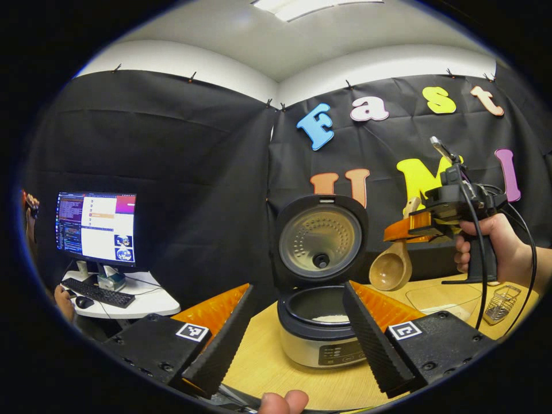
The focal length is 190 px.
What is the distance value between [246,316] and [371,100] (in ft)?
3.75

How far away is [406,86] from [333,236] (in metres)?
1.03

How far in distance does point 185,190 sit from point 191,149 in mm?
233

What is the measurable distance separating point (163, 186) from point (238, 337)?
853 millimetres

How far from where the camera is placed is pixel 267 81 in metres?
1.61

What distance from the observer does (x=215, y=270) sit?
33.60 inches

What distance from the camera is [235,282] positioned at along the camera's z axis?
2.948 feet

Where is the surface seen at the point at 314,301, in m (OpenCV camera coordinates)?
(0.081, 0.250, 0.366)

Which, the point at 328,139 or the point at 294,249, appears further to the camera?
the point at 328,139

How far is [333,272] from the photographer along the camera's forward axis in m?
0.40

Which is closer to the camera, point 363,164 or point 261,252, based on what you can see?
point 363,164

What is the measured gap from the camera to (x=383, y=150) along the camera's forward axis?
2.364 feet

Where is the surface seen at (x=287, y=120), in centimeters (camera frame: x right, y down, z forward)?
(5.9, -67.5, 113.1)

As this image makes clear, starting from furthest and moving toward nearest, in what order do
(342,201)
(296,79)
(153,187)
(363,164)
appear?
(296,79), (363,164), (153,187), (342,201)

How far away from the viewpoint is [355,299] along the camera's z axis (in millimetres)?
104

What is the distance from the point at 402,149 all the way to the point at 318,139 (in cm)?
47.4

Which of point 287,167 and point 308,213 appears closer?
point 308,213

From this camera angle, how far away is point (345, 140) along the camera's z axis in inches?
34.17

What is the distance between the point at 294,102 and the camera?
1164mm

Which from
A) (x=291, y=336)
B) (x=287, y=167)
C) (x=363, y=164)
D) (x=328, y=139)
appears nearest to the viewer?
(x=291, y=336)

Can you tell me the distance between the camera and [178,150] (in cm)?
78.1

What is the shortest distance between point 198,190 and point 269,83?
5.552ft

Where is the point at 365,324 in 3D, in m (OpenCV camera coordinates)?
(0.049, 0.077, 0.076)
